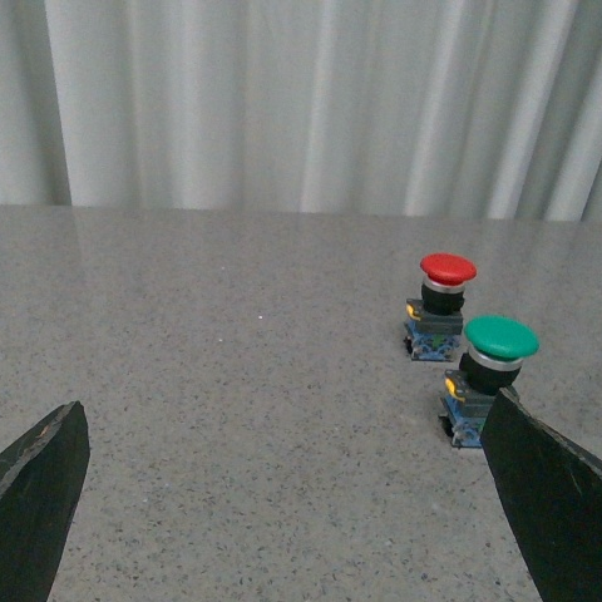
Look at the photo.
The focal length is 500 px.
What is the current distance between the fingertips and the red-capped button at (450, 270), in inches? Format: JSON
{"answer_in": 11.4}

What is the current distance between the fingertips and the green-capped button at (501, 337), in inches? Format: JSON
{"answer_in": 8.6}

